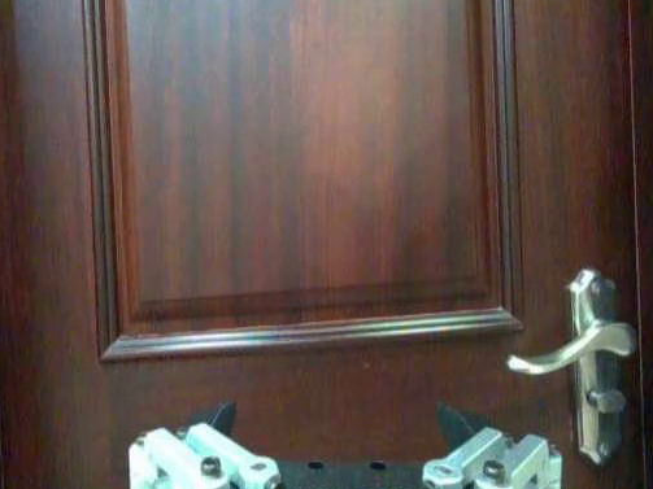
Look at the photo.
How far apart, point to point, are the point at column 377, row 306 and the point at column 138, row 252?
(a) 25.6 centimeters (b) 13.5 centimeters
a
What's the range from the camera to the point at column 508, row 391?
(a) 42.9 centimeters (b) 85.1 centimeters (c) 169.0 centimeters
a
I want to know how far the point at column 342, row 411 is from the point at column 508, row 391.
(a) 17.0 centimeters (b) 8.8 centimeters
a
Would you say the point at column 342, row 411 lies more than 20 centimeters from where the camera is?
(a) No (b) Yes
b
